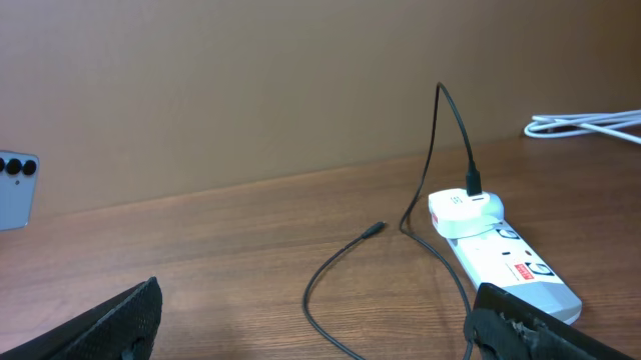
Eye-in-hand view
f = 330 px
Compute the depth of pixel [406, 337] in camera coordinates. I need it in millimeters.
Somewhere near 280 millimeters.
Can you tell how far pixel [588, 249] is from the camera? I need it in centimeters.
I'd estimate 32.3 centimeters.
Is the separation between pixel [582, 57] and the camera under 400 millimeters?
No
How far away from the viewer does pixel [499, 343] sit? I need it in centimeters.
Depth: 8.2 centimeters.
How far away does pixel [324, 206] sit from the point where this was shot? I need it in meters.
About 0.513 meters.
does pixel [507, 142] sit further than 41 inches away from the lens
No
